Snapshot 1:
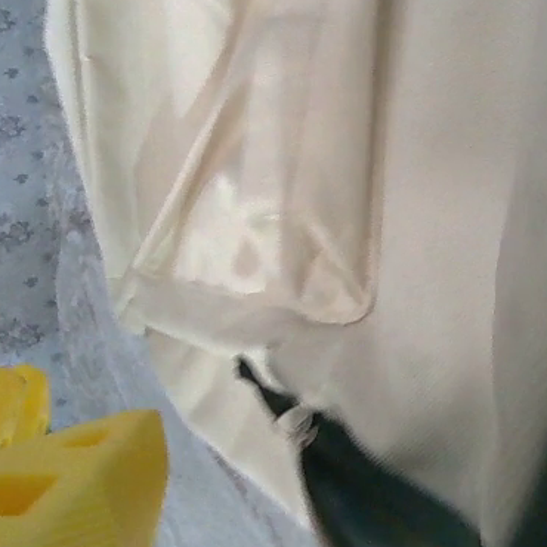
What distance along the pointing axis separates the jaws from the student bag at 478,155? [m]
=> 0.079m
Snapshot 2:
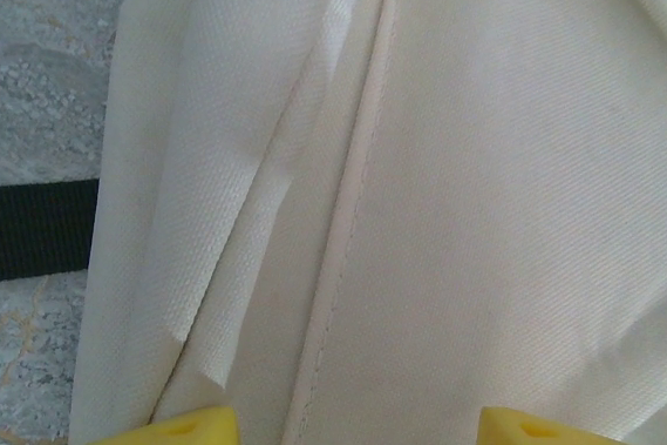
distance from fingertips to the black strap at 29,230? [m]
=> 0.104m
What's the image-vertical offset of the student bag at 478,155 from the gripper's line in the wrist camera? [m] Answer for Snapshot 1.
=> 0.020m up
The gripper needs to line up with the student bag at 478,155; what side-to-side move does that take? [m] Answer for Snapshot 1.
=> 0.039m right
